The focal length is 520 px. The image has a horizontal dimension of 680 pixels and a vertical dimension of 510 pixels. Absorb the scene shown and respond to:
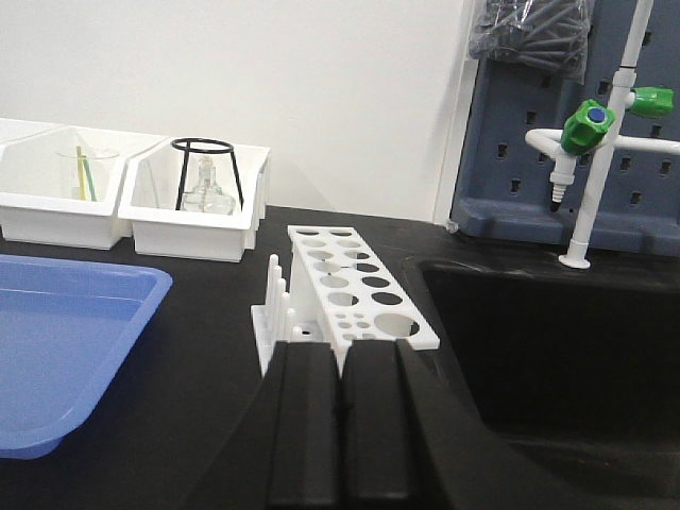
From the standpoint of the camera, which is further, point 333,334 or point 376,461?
point 333,334

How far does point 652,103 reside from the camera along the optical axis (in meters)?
0.702

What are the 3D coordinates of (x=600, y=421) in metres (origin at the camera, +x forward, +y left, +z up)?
(0.814, -0.396, -0.273)

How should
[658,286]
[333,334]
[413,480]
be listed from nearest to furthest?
[413,480]
[333,334]
[658,286]

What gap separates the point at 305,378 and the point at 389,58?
2.684ft

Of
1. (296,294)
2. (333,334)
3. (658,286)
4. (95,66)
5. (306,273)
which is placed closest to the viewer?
(333,334)

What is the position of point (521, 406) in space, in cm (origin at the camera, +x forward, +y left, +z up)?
(80.3, -27.1, -24.8)

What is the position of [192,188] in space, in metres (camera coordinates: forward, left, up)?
(0.723, 0.202, 0.073)

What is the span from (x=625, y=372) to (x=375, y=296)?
0.574 m

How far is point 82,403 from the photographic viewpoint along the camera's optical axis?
1.132ft

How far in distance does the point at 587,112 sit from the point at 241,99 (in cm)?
53.5

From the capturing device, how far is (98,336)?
476 millimetres

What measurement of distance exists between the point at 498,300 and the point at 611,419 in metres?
0.274

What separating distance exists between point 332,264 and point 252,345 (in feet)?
0.388

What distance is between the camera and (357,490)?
7.6cm

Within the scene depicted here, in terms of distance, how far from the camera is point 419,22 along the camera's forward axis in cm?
83.0

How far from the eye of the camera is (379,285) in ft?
1.369

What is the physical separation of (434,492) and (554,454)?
2.658 ft

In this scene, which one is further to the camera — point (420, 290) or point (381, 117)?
point (381, 117)

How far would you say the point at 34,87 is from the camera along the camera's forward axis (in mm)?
858

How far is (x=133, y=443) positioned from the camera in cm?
36.4

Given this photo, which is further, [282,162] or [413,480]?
[282,162]

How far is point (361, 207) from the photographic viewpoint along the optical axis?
0.933 meters
